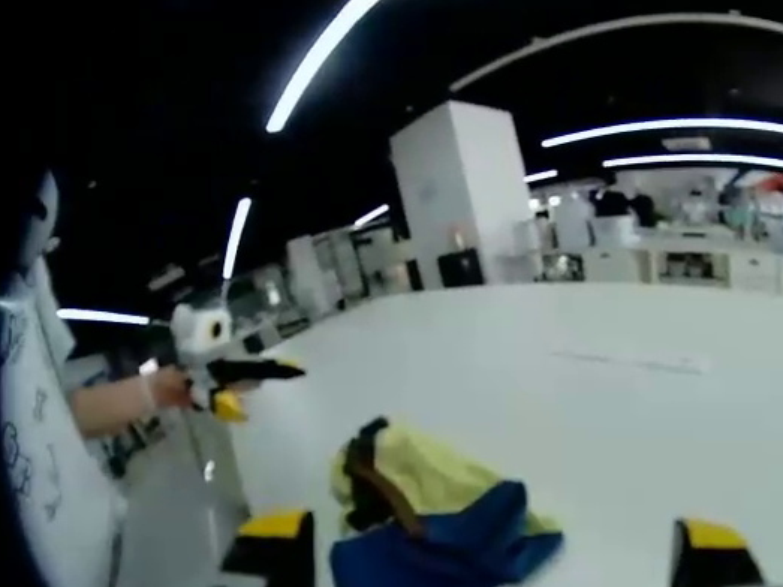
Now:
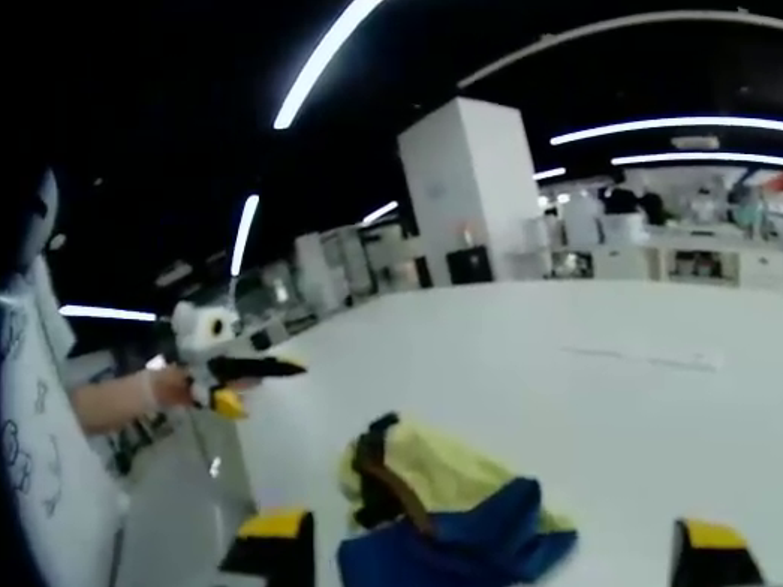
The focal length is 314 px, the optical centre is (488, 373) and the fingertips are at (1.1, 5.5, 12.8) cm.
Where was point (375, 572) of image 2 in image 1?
[366, 574]
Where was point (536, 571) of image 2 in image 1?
[523, 572]
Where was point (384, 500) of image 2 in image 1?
[374, 503]
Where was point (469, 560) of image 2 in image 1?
[457, 562]
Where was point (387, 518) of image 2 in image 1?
[377, 521]
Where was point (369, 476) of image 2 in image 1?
[359, 479]
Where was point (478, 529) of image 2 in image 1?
[466, 531]
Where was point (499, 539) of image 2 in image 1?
[486, 541]
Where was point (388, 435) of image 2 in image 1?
[378, 439]
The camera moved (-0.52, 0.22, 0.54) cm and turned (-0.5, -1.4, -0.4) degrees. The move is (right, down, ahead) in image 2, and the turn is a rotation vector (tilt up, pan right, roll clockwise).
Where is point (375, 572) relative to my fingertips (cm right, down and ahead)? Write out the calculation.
In image 1: (366, 574)
Lens distortion: too large to triangulate
Depth ≈ 22.0 cm
Right of the camera ≈ -9.8 cm
Down from the camera ≈ 17.3 cm
From the fingertips = (right, down, depth) − fingertips = (-9.8, 17.3, 22.0) − (1.1, 5.5, 12.8) = (-10.9, 11.8, 9.2) cm
If I closed now, would that point be between the fingertips? no
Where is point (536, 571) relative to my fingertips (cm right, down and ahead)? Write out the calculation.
In image 1: (523, 572)
Lens distortion: too large to triangulate
Depth ≈ 20.3 cm
Right of the camera ≈ 3.7 cm
Down from the camera ≈ 15.1 cm
From the fingertips = (right, down, depth) − fingertips = (3.7, 15.1, 20.3) − (1.1, 5.5, 12.8) = (2.6, 9.6, 7.5) cm
If I closed now, would that point be between the fingertips? no
